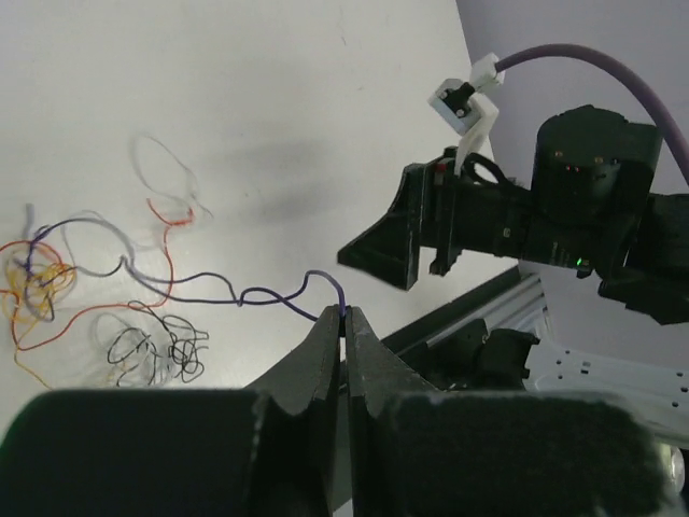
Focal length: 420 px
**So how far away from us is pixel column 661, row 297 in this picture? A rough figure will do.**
27 centimeters

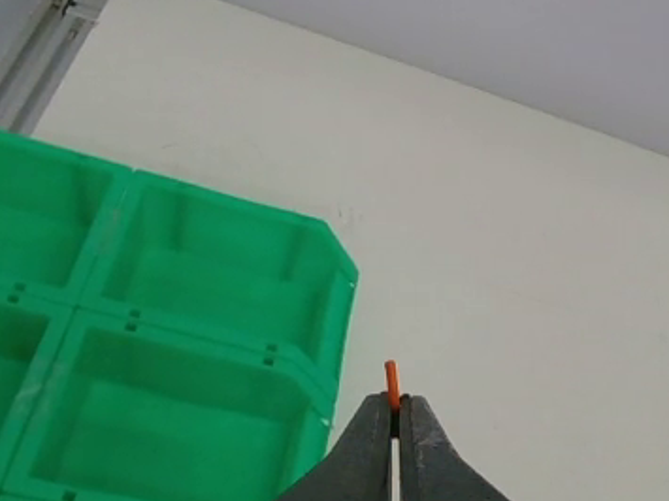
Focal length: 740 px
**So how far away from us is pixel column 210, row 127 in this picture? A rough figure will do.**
70 centimeters

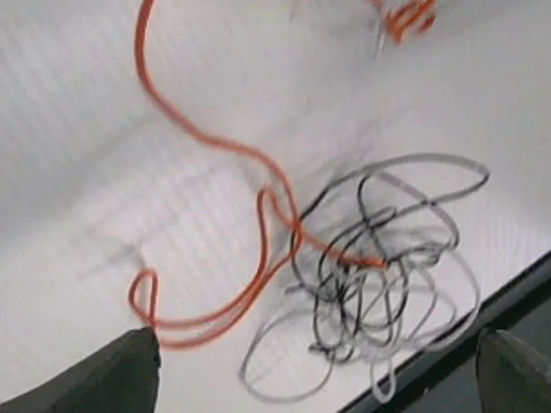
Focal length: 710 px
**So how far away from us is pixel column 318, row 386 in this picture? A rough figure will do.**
33 centimeters

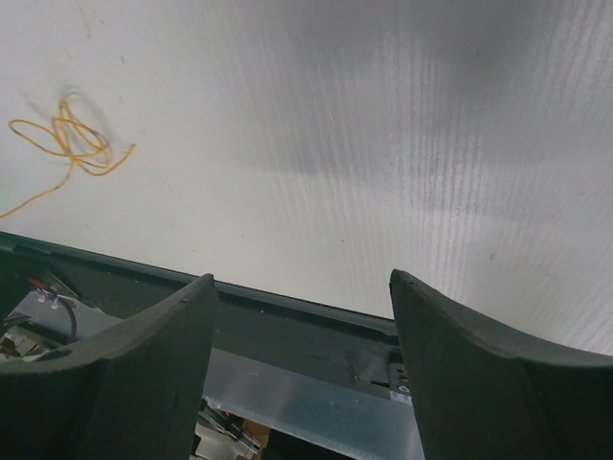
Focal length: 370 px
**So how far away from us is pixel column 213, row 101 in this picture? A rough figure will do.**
17 centimeters

